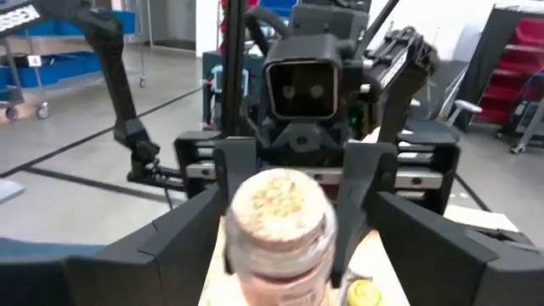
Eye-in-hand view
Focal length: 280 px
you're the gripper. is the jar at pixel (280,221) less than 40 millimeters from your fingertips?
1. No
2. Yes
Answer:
2.
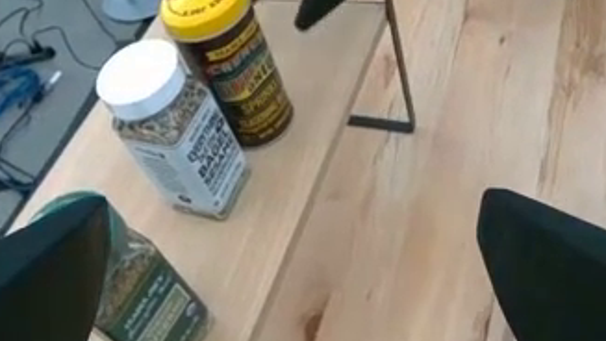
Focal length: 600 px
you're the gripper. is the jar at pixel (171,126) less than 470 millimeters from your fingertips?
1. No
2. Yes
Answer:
2.
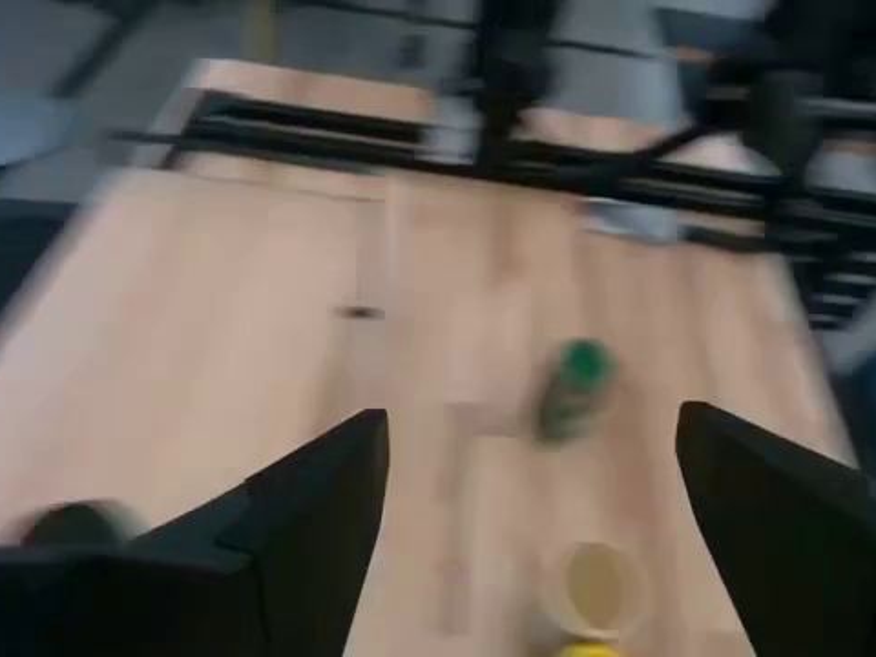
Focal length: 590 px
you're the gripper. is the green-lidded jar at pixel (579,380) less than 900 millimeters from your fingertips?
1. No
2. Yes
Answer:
2.
